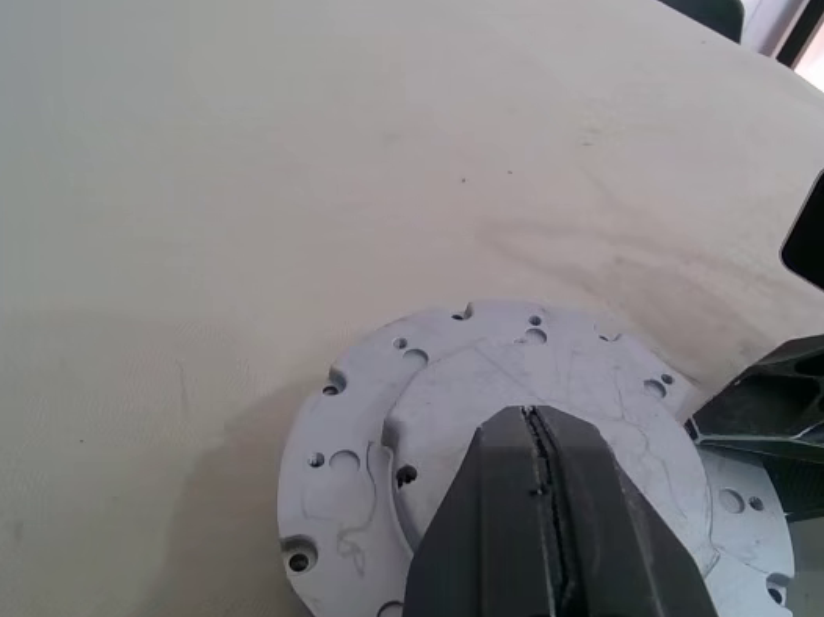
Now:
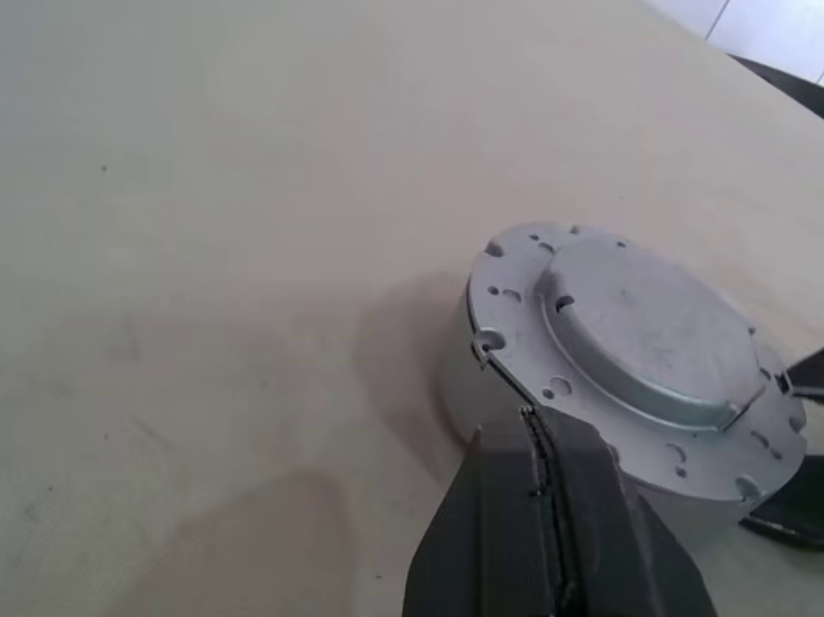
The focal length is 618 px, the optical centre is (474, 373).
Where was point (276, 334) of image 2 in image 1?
[57, 471]
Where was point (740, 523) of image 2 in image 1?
hidden
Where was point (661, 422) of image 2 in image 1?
hidden
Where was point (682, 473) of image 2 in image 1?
hidden
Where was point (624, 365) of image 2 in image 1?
hidden
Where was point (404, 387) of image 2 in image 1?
[236, 494]
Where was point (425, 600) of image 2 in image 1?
on the gripper
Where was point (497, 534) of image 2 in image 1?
on the gripper
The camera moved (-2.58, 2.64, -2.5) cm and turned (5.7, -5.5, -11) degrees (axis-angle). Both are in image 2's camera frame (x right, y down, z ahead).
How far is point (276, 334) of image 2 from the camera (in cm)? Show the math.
In image 1: (57, 471)
Lens distortion: small
Corrected for the turn = (57, 471) rotated by (-5.7, 5.5, 11) degrees = (117, 454)
Parallax in x = 117 - 276 = -159 px
Pixels from centre = 117 - 474 = -357 px
Depth = (focal length * move right - pixels from centre * move ahead) / parallax = (618 * (-2.58) - (-357) * (-2.5)) / (-159) = (-1594.44 - 892.5) / (-159) = -2486.94 / (-159) = 15.6 cm
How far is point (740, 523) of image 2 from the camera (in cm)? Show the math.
In image 1: hidden, so can't triangulate
Depth ≈ 16.8 cm
